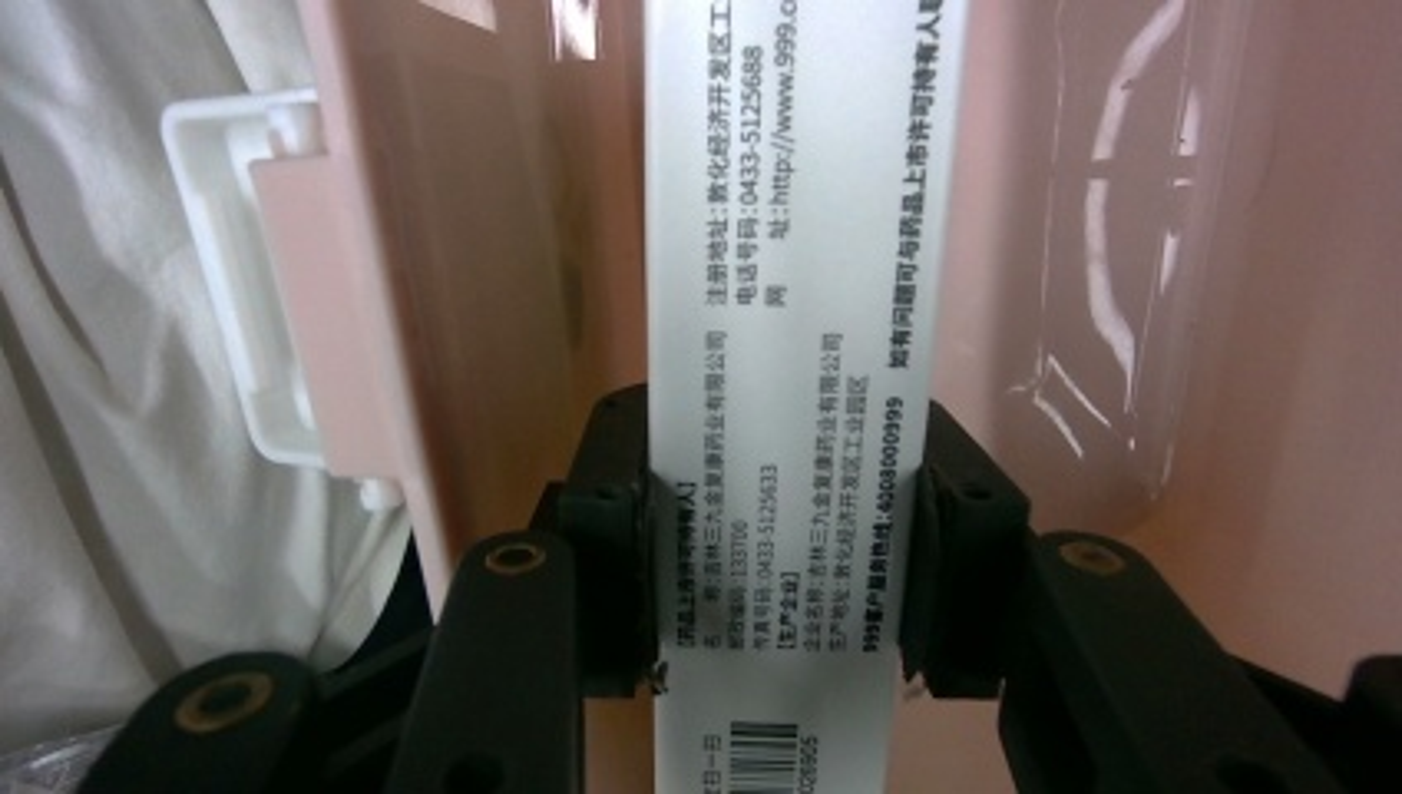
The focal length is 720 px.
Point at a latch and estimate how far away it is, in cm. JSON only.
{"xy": [249, 282], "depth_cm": 9.1}
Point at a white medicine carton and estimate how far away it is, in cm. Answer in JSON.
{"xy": [778, 249], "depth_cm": 7.4}
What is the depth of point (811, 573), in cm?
8.5
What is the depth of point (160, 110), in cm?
18.6
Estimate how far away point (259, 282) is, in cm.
9.1
